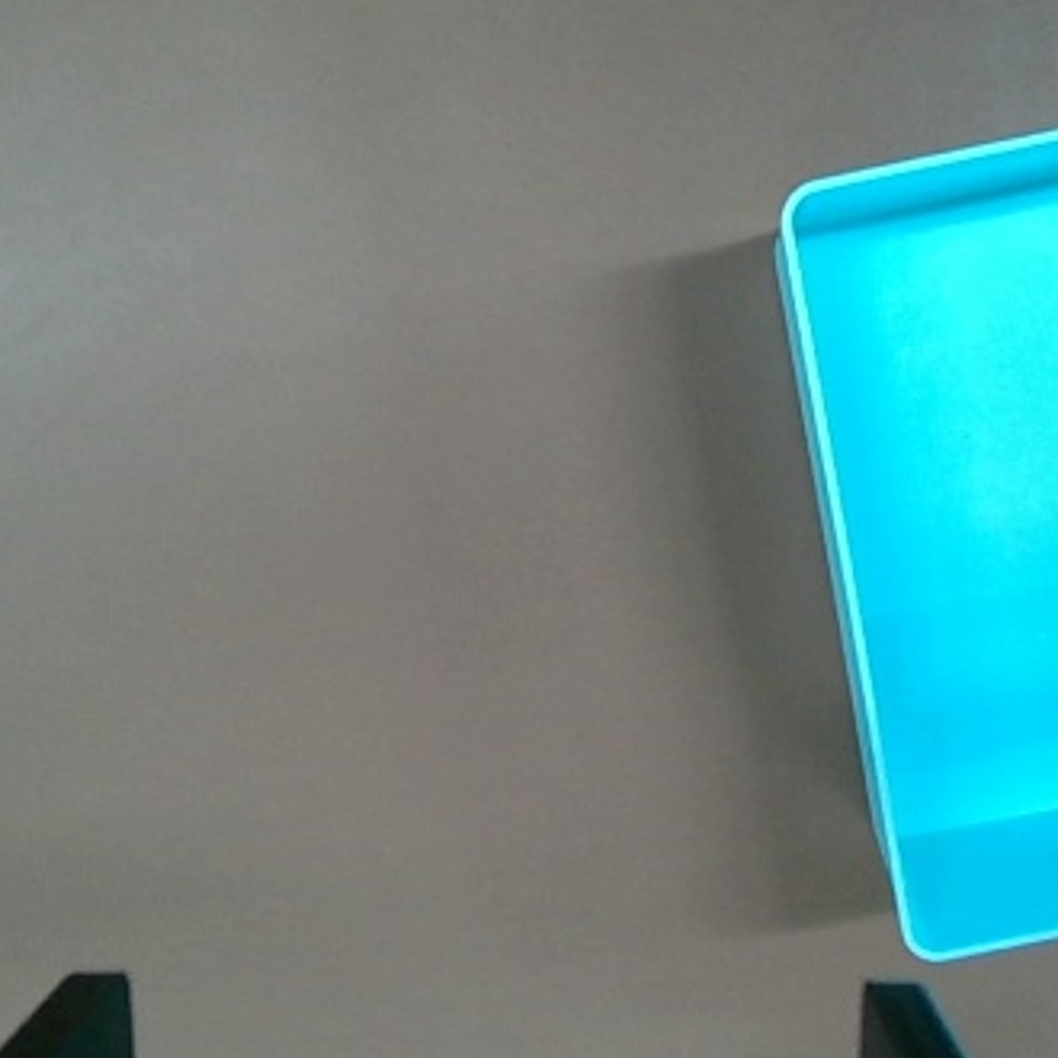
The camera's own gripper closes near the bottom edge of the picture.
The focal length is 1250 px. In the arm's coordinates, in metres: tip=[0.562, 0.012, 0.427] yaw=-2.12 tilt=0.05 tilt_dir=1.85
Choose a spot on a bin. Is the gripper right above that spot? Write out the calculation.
Bin: pixel (838, 524)
Going straight down, the gripper lands at: (588, 545)
Error right in the image ≈ 0.101 m
Error up in the image ≈ 0.021 m
Image right, in the arm's axes = (cos(yaw), sin(yaw)) = (cos(-2.12), sin(-2.12)) = (-0.522, -0.853)
Image up, in the arm's axes = (-sin(yaw), cos(yaw)) = (0.853, -0.522)
Move = error right × image right + error up × image up = 0.101 × (-0.522, -0.853) + 0.021 × (0.853, -0.522) = (-0.035, -0.097) m
New position = tip + move = (0.562, 0.012) + (-0.035, -0.097) = (0.527, -0.085) m
Length of the move = √((-0.035)² + (-0.097)²) = 0.103 m
Lined up (within 0.02 m)? 0.103 ≥ 0.02, so no
